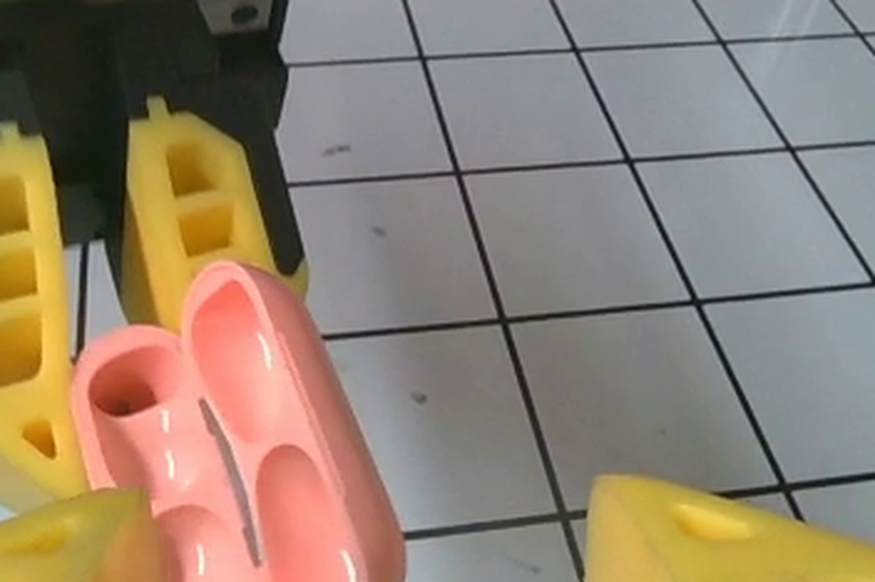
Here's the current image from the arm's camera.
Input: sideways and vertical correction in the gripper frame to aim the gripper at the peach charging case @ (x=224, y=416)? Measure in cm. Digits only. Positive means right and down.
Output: -2.1, 2.9
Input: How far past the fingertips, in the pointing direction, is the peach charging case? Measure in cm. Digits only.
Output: 5.1
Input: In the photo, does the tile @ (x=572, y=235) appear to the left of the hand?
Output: No
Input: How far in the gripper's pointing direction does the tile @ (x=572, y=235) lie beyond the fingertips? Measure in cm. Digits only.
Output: 38.2
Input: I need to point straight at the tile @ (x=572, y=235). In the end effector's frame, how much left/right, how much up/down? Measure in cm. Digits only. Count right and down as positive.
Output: 11.6, 18.8
